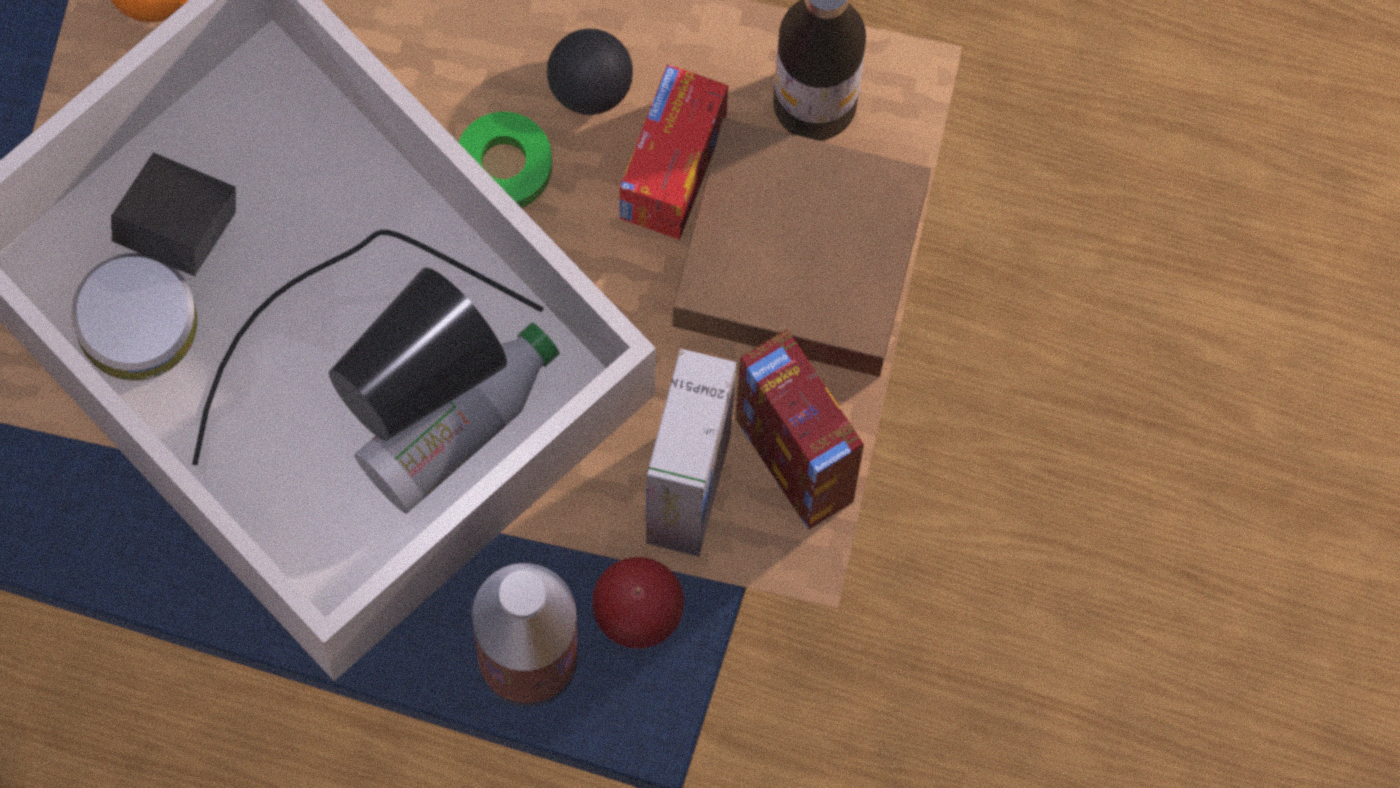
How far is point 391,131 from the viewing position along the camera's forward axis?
350.0 centimetres

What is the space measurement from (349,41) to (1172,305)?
1091 mm

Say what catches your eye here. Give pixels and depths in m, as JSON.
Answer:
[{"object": "can", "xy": [134, 317], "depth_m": 3.459}, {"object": "box", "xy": [673, 151], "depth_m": 3.458}]

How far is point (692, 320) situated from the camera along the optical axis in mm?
3475

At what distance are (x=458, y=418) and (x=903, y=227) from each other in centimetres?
33.8

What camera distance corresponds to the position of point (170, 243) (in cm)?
344.8

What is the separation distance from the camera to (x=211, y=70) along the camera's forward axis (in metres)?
3.54

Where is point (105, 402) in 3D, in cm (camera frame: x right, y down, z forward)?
(-40.0, 0.6, 335.8)

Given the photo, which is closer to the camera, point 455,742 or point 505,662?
point 505,662

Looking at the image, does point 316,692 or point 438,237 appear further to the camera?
point 316,692

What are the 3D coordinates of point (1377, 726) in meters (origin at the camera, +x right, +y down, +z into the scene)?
(0.569, 0.279, 4.196)

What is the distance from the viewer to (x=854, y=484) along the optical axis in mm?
3417

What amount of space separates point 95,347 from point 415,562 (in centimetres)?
29.5

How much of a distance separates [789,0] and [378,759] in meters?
0.76

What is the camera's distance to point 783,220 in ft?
11.39

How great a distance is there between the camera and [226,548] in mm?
3378

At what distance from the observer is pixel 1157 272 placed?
14.106 ft

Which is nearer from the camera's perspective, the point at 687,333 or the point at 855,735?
the point at 687,333
